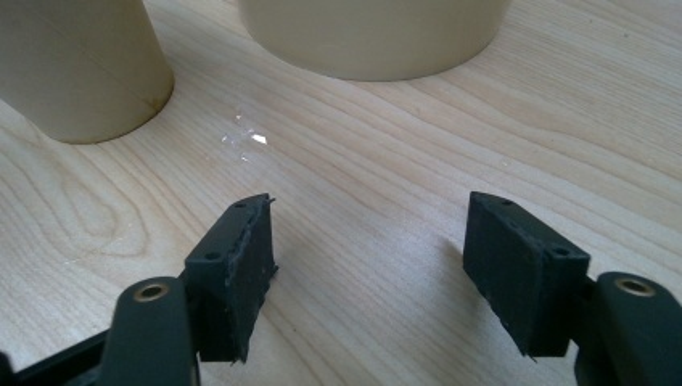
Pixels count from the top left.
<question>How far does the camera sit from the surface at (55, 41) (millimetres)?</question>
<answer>Roughly 96mm.</answer>
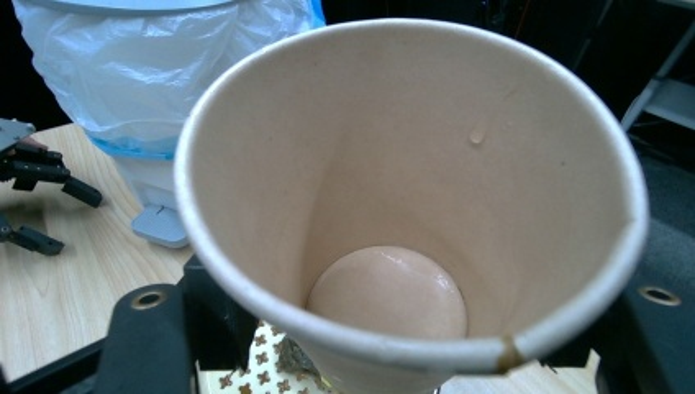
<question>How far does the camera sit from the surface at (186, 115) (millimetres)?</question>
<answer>Roughly 269mm.</answer>
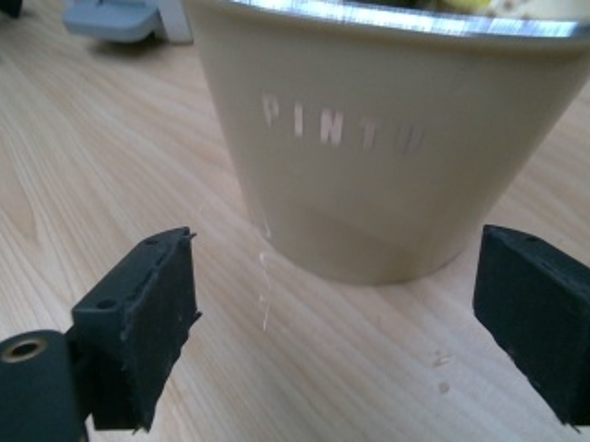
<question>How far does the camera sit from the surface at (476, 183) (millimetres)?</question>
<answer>Roughly 140mm.</answer>
